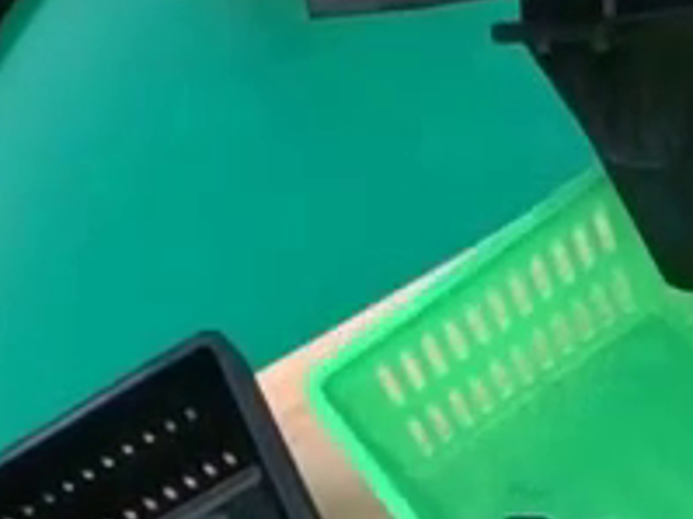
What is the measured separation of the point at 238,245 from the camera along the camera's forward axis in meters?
0.456

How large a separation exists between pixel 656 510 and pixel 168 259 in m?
0.233

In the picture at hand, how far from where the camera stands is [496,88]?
45.6 cm

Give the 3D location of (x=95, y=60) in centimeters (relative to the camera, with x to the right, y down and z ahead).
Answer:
(-12.1, -9.3, 54.4)

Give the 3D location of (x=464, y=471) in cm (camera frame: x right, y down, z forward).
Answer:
(3.4, 6.2, 32.7)

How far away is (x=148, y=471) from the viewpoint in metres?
0.322

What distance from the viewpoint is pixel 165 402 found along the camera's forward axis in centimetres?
30.8

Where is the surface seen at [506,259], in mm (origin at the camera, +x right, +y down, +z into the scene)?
(40, 1, 297)

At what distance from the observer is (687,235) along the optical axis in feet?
0.914

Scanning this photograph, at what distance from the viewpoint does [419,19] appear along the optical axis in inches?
19.22

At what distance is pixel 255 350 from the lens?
42.6cm

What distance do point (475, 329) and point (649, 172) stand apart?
2.47 inches

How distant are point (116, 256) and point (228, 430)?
0.173 metres

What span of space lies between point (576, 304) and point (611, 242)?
20 millimetres

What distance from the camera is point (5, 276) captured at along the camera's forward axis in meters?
0.488

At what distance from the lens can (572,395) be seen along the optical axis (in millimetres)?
330
